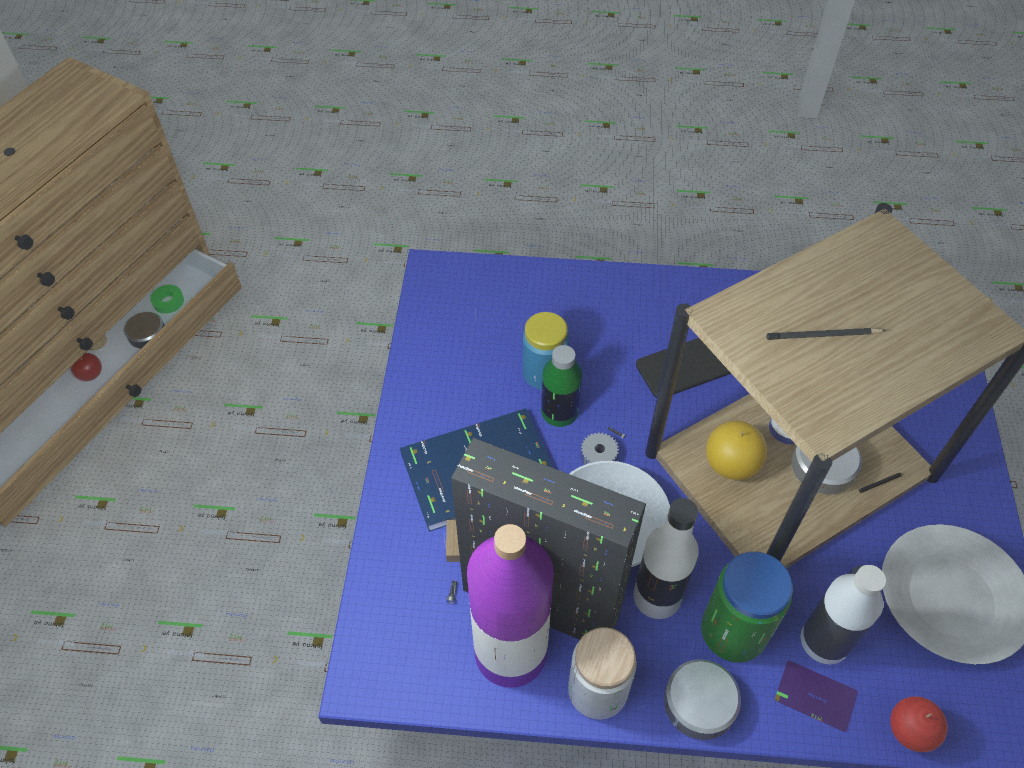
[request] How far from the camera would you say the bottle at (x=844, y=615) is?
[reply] About 106.7 centimetres
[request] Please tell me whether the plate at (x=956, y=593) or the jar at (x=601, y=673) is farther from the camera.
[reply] The plate
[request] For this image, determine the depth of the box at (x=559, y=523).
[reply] About 96.6 centimetres
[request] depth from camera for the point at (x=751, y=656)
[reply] About 115.6 centimetres
